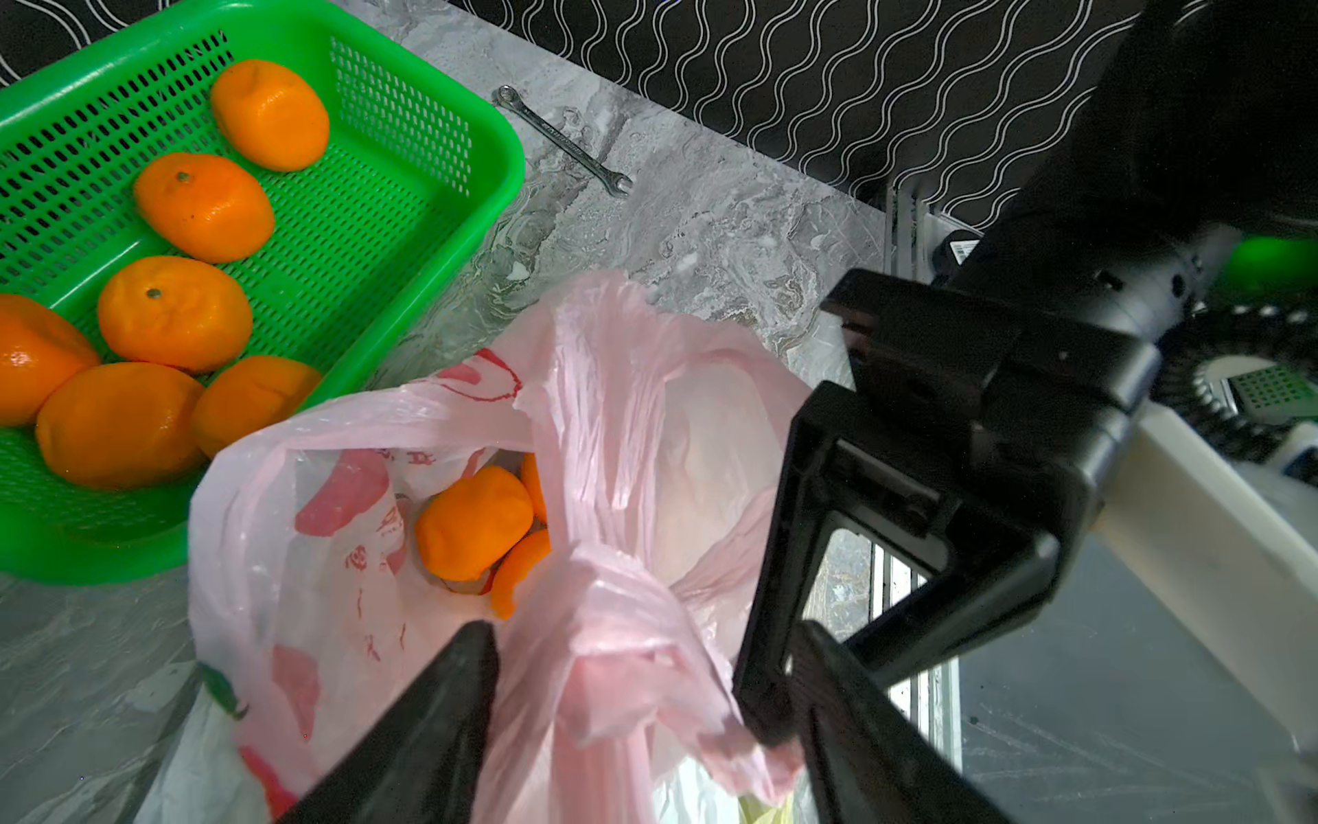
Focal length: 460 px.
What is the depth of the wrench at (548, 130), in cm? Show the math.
Real span ~ 18.2 cm
Opposite edges: (496, 90), (628, 192)
Apparent span = sqrt((628 - 496)**2 + (192 - 90)**2) = 167 px
Distance = focal length * real span / apparent span = 460 * 18.2 / 167 = 50.1 cm
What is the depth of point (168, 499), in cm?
29.1
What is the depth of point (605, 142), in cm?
52.9
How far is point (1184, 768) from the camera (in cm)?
42.3
